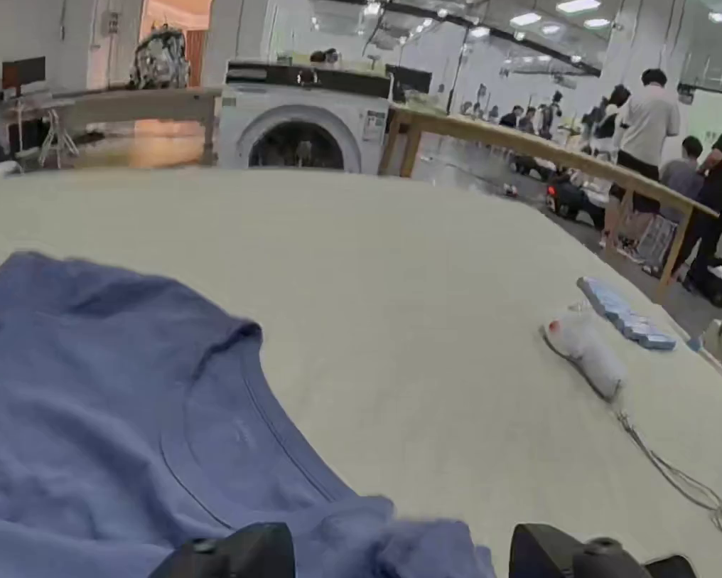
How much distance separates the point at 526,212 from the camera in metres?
0.957

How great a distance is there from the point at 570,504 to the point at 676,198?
2.031 m

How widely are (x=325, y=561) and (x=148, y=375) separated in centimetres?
19.8

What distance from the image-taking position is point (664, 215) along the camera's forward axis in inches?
116.16

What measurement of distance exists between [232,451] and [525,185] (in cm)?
567.6

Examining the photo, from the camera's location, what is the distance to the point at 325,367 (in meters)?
0.326

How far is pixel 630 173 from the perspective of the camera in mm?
1569

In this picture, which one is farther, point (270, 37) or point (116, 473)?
point (270, 37)

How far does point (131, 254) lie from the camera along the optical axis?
1.530 feet

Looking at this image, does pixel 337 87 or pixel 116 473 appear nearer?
pixel 116 473

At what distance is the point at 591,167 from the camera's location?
1.461 metres

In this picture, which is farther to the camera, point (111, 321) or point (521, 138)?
point (521, 138)

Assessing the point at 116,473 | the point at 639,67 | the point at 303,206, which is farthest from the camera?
the point at 639,67

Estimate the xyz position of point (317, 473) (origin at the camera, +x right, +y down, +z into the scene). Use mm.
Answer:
(-28, 110, 226)

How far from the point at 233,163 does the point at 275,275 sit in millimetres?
1120

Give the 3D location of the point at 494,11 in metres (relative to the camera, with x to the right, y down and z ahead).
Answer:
(2.486, -5.732, 6.726)

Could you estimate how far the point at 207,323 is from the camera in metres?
0.340

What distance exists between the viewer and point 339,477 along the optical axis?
22.8cm

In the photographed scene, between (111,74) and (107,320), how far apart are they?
688.1 centimetres

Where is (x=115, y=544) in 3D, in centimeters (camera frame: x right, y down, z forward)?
(-13.9, 13.0, 16.4)

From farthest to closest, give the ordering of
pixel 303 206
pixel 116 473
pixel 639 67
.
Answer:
pixel 639 67
pixel 303 206
pixel 116 473

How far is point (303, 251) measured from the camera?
527 millimetres

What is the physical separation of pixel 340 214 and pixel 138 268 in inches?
13.81
